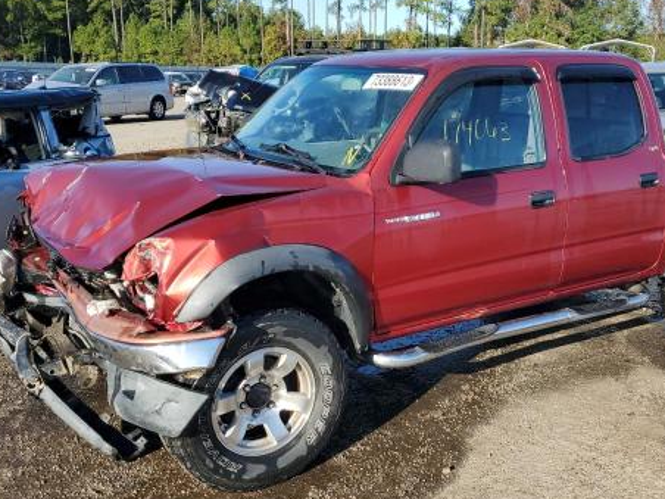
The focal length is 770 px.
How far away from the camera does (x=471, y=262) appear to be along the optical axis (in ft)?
13.4

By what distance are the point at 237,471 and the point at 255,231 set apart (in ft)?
3.56

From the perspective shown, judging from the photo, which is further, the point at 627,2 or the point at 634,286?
the point at 627,2

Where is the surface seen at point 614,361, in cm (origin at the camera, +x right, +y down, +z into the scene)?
(195, 77, 517)

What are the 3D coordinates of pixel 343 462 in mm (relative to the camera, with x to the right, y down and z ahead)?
(56, 1083, 3846)

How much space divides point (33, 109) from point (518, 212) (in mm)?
4453

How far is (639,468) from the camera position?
12.2ft

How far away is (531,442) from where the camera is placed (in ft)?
13.2

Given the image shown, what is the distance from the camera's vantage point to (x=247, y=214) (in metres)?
3.42

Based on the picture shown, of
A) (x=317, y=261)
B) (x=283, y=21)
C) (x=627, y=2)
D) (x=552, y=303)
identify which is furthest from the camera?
(x=283, y=21)

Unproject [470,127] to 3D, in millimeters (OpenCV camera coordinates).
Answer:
(750, -664, 4159)

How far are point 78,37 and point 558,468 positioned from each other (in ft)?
272

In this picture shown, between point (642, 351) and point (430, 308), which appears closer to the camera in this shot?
point (430, 308)

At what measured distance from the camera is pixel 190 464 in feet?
11.0

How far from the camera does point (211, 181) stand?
3.48m

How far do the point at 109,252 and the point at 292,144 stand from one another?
1.32 meters

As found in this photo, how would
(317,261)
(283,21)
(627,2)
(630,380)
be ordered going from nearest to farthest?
(317,261)
(630,380)
(627,2)
(283,21)

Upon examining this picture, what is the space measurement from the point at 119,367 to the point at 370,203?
136 centimetres

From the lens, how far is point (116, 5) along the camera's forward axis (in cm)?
8173

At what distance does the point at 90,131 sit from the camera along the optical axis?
7352 millimetres

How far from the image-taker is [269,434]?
358 cm

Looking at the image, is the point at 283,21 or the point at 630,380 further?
the point at 283,21

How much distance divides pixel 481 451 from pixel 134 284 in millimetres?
1958
